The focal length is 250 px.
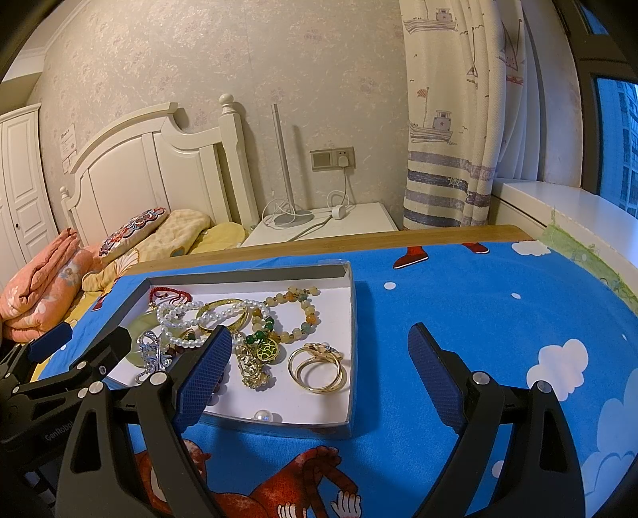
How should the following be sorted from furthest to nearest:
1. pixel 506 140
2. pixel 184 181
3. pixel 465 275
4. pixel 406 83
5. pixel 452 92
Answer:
1. pixel 184 181
2. pixel 406 83
3. pixel 452 92
4. pixel 506 140
5. pixel 465 275

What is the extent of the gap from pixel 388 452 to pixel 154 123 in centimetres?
130.6

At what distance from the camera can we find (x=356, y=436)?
5.13 inches

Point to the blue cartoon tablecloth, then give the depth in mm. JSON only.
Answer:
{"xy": [479, 311], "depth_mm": 204}

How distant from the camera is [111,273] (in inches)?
27.21

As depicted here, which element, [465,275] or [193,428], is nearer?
[193,428]

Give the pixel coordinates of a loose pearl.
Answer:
[264, 416]

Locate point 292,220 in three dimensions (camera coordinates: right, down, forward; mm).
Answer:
(-107, -158, 891)

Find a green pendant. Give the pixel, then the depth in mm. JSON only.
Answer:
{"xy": [268, 350], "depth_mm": 196}

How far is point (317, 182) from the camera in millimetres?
987

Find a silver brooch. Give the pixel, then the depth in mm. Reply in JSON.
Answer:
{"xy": [152, 353], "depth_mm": 180}

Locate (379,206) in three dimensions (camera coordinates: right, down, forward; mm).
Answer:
(235, -234, 957)

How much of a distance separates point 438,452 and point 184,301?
31.6cm

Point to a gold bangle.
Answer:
[223, 315]

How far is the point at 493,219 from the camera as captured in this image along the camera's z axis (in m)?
0.463

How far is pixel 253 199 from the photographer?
3.314 ft

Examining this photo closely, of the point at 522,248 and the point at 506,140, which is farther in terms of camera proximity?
the point at 506,140

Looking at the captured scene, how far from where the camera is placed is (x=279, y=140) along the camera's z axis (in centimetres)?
82.8

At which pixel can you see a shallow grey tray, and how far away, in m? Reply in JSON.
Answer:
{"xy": [247, 274], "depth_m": 0.280}

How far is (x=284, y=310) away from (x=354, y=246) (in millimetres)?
159

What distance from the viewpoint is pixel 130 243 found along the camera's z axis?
73.0 centimetres

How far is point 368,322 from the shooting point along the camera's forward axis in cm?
22.1

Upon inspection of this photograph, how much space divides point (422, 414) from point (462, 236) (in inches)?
11.87
